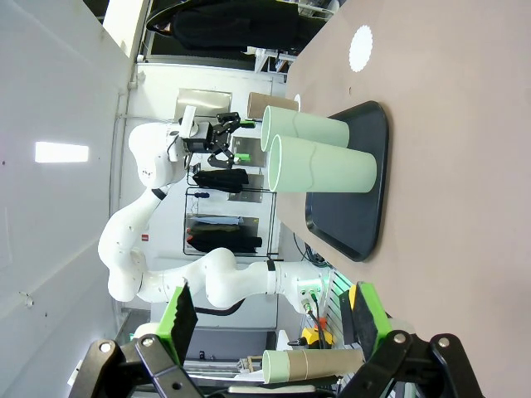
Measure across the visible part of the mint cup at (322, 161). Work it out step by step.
Actual size ≈ 7.2 cm
Edge pixels: (322, 143), (322, 191)
Apparent size = 191 − 143 = 48 px
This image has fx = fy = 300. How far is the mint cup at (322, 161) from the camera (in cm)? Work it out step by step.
Depth = focal length × actual size / apparent size = 300 × 7.2 / 48 = 45.0 cm
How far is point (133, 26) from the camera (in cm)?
338.3
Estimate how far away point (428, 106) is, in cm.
32.4
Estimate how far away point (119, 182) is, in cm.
396.0
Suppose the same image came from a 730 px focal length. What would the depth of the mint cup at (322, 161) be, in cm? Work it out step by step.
Depth = focal length × actual size / apparent size = 730 × 7.2 / 48 = 109.5 cm
